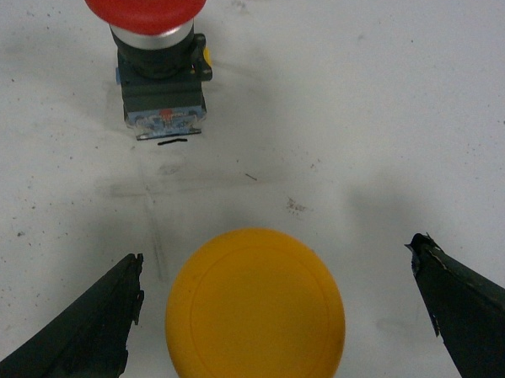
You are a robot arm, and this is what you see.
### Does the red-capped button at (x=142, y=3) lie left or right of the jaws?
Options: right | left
left

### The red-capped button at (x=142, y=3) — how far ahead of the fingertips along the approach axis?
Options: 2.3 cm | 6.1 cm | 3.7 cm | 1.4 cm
3.7 cm

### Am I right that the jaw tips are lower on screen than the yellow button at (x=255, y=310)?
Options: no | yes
no

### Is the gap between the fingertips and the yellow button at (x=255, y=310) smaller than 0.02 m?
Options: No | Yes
No

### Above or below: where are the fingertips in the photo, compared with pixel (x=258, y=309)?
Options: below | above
above

